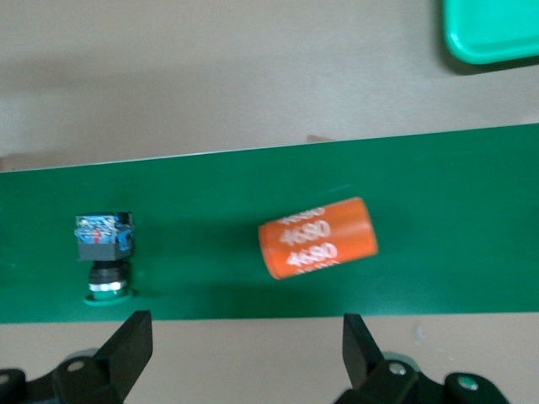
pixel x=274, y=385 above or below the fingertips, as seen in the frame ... Below.
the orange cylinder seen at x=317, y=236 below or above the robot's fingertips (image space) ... Above.
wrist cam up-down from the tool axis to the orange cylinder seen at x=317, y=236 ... Up: 0.032m.
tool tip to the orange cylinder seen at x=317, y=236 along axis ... 0.051m.
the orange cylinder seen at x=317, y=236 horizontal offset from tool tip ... Right: 0.041m.
